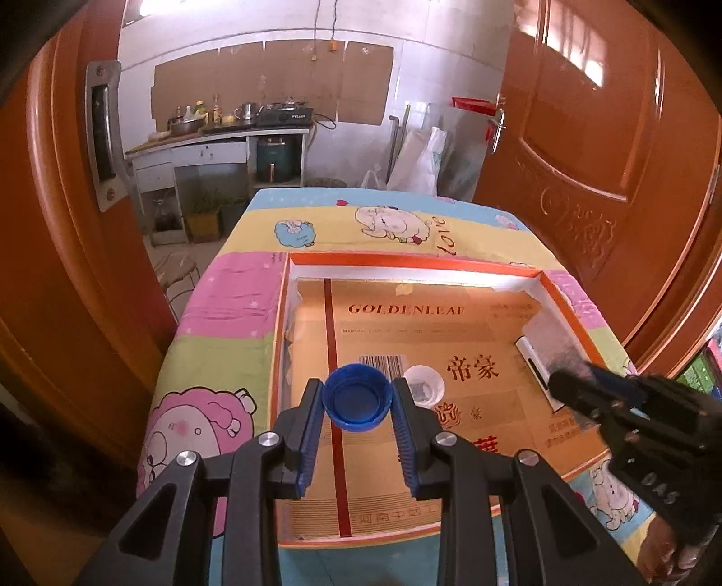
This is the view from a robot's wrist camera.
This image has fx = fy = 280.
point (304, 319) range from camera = 22.8 cm
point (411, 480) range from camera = 7.0 cm
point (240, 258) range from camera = 28.5 cm
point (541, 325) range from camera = 14.2 cm
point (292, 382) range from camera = 18.4 cm
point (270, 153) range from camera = 138.8 cm
